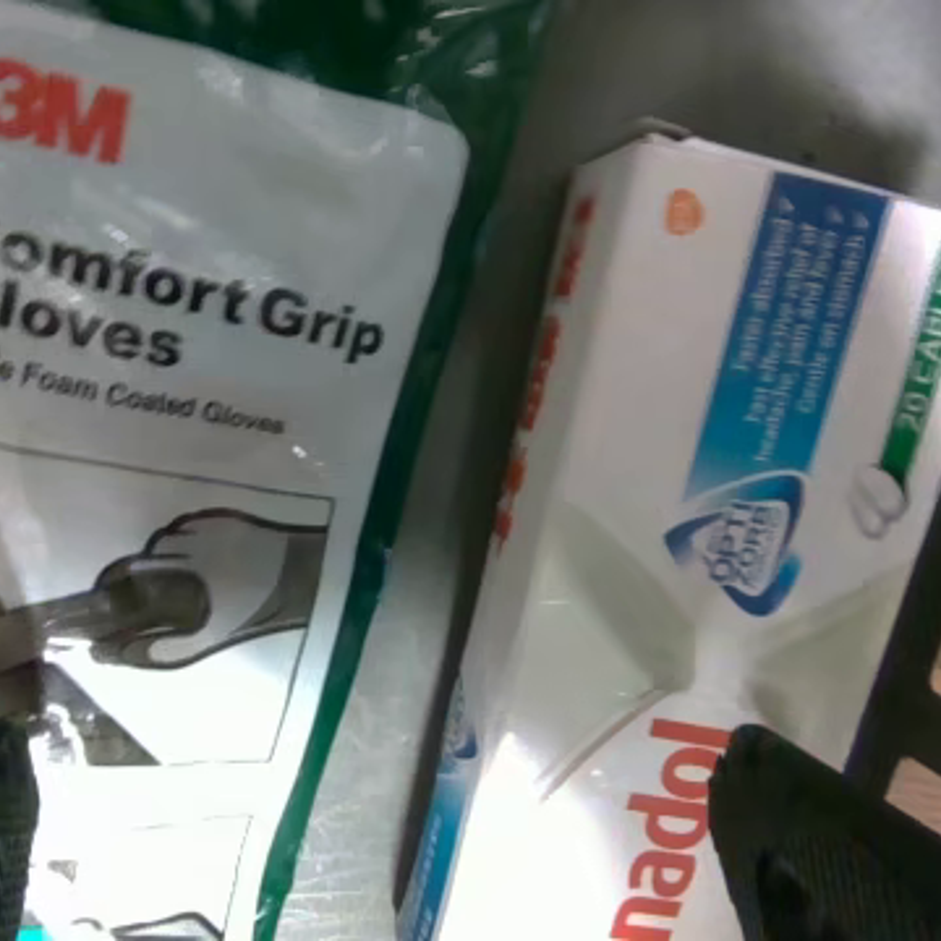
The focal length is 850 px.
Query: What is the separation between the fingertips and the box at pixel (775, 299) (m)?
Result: 0.070
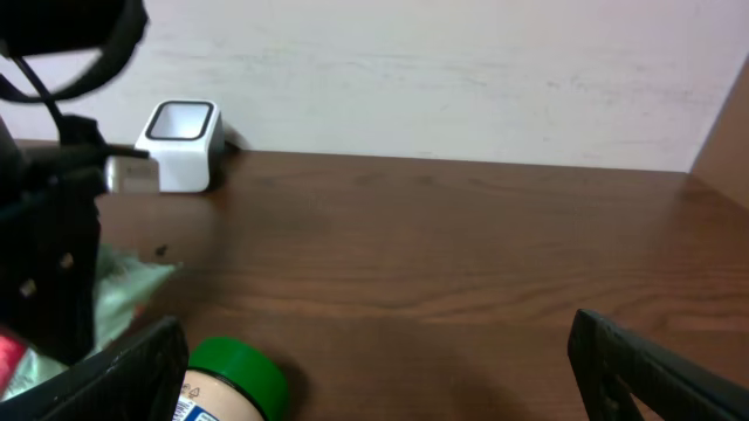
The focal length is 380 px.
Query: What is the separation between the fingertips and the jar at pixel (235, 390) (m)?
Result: 0.134
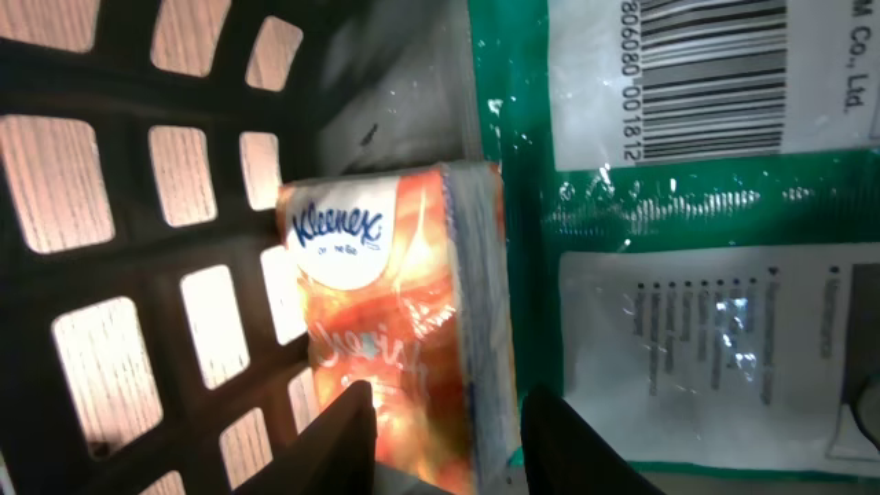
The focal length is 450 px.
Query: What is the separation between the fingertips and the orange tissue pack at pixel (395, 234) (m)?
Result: 0.038
